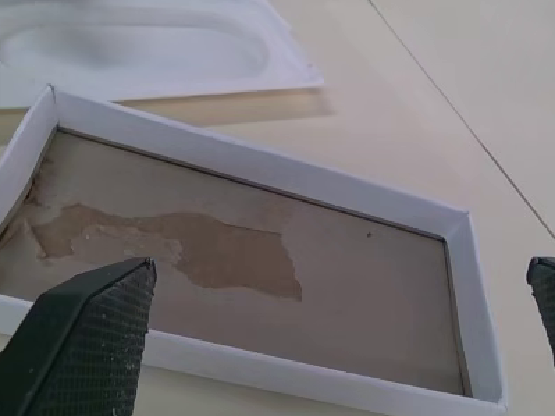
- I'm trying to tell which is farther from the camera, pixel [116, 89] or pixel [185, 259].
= pixel [116, 89]
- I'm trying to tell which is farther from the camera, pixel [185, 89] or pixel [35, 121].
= pixel [185, 89]
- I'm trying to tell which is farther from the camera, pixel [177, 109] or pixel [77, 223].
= pixel [177, 109]
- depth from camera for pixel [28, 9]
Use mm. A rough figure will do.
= 260
